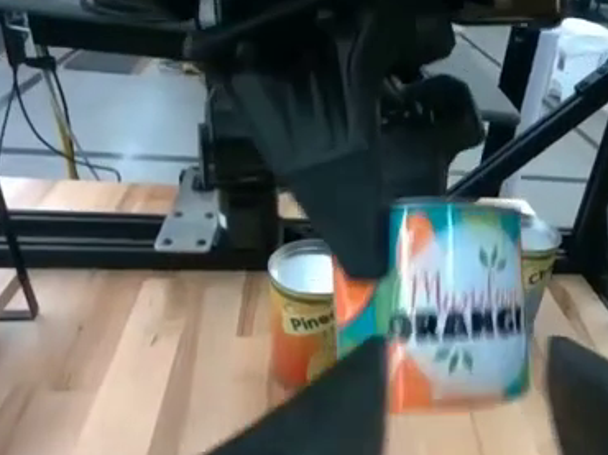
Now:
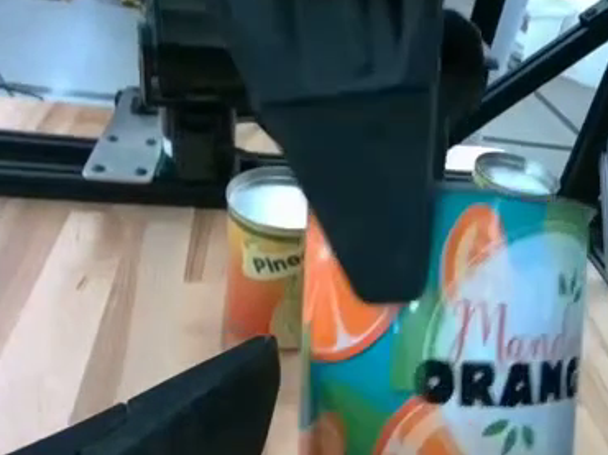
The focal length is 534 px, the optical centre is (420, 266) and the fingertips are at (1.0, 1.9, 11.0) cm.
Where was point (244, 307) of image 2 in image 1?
[285, 359]
